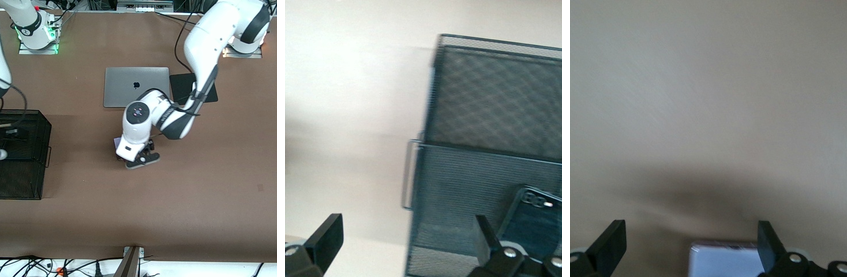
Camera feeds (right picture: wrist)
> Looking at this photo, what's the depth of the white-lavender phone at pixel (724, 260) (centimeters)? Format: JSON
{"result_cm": 19.0}
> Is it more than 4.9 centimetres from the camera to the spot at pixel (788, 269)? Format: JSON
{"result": true}
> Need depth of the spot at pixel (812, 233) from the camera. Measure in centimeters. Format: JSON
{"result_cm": 20.5}
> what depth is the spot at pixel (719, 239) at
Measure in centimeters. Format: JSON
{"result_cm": 19.9}
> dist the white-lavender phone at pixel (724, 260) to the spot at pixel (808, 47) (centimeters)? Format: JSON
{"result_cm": 20.1}
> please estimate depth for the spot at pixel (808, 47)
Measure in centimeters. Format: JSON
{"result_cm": 20.1}
